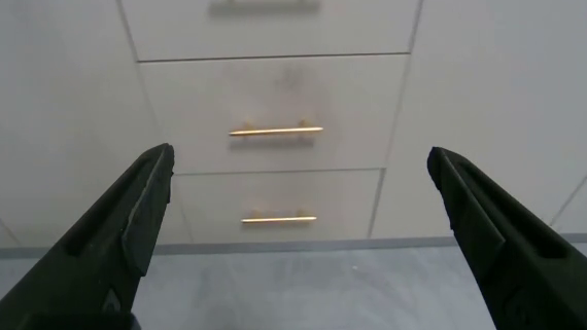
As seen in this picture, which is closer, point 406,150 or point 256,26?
point 256,26

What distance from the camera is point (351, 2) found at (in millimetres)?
482

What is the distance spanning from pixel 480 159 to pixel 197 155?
1.892ft

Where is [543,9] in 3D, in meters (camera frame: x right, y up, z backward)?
(0.372, 0.232, -0.516)

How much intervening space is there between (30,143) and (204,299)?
461 millimetres

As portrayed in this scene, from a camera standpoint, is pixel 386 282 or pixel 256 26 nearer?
pixel 256 26

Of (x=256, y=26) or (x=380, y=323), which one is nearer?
(x=256, y=26)

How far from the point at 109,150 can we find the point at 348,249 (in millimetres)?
582

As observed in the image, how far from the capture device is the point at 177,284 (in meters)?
0.752

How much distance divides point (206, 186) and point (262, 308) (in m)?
0.287

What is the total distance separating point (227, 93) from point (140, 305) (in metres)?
0.509

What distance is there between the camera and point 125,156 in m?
0.624

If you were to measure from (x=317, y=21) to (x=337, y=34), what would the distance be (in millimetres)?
37

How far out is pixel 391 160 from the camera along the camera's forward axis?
0.696 meters

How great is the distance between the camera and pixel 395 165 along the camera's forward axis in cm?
70.4

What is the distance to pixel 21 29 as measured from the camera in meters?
0.458

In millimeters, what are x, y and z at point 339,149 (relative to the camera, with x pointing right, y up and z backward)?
(88, 30, -661)

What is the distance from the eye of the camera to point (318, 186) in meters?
0.726

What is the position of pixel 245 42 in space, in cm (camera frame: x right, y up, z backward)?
(-7.3, 18.5, -50.3)

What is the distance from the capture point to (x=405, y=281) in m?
0.768

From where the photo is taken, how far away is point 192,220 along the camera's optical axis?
768 millimetres
